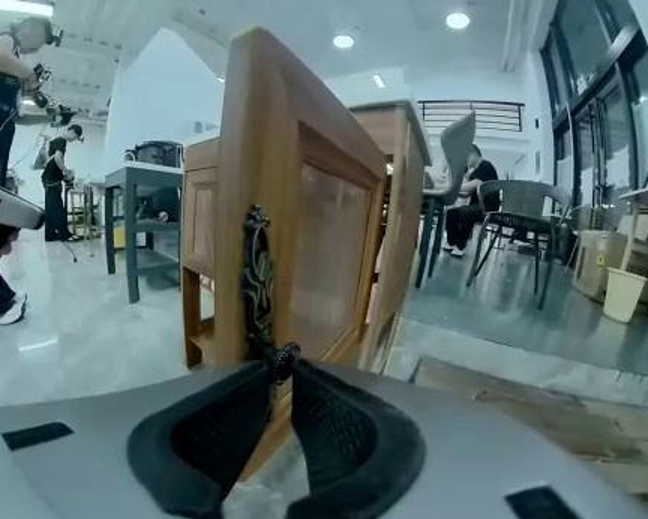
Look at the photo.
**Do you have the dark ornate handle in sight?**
yes

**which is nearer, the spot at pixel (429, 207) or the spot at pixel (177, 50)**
the spot at pixel (429, 207)

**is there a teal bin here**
no

